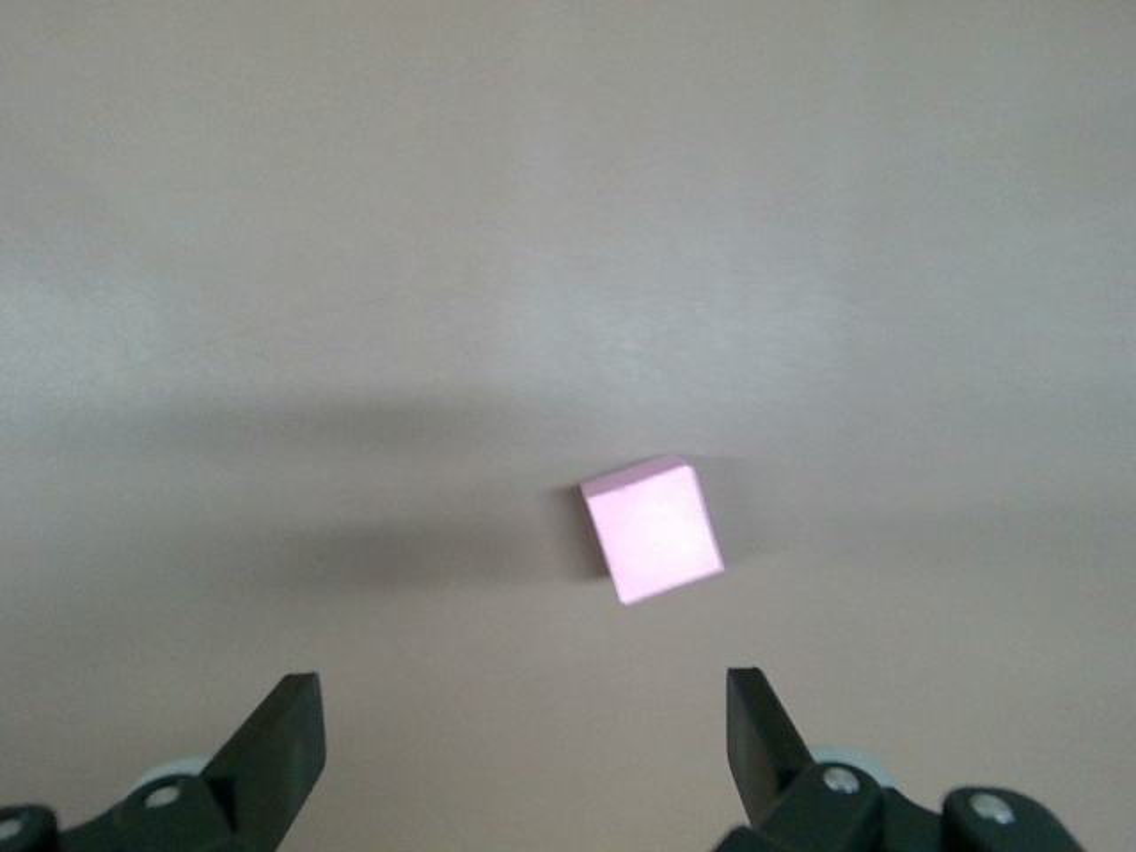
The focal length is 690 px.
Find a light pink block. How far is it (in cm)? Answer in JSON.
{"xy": [648, 510], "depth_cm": 38.4}
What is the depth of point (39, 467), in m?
0.414
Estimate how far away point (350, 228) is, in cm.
41.3
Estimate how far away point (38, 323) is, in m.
0.408
